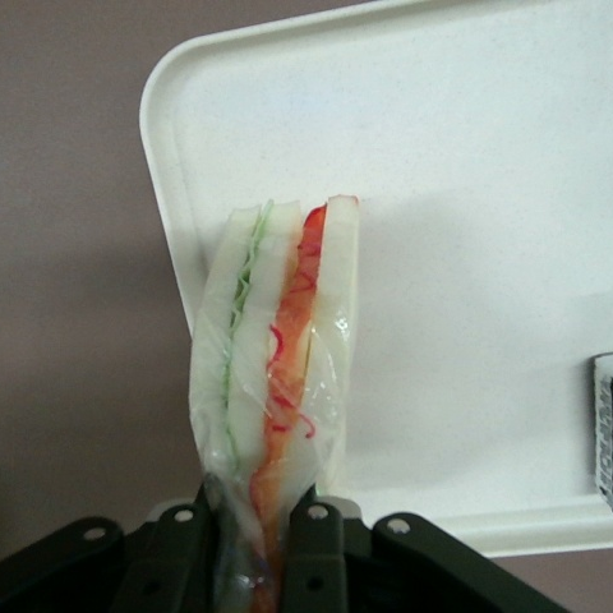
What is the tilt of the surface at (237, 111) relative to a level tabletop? About 1 degree.
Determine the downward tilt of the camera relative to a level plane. About 73 degrees.
